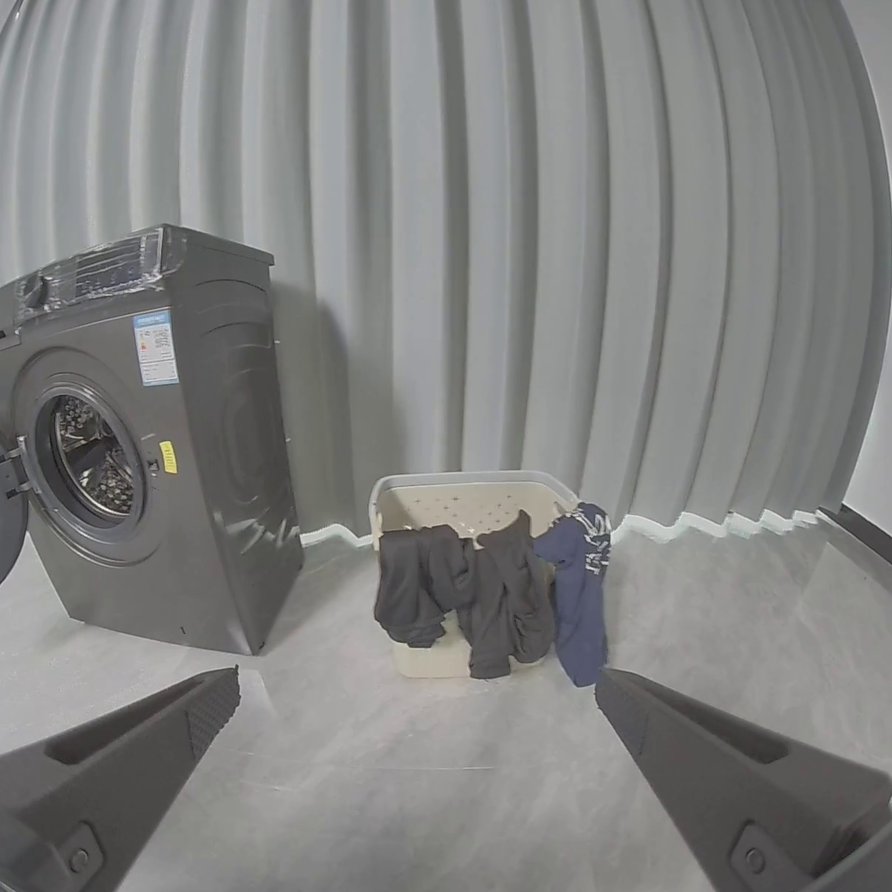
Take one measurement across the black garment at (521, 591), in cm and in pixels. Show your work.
True size ≈ 11.7 cm
Endpoints: (473, 600), (548, 587)
Apparent size = √((548 - 473)² + (600 - 587)²) = 76 px
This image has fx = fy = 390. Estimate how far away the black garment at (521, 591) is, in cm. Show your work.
Distance from the camera = focal length × true size / apparent size = 390 × 11.7 / 76 = 60.0 cm
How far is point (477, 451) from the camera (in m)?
1.092
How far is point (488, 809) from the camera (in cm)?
47.8
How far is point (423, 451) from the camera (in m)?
1.088
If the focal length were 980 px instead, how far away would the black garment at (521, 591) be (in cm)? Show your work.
Distance from the camera = focal length × true size / apparent size = 980 × 11.7 / 76 = 150.9 cm
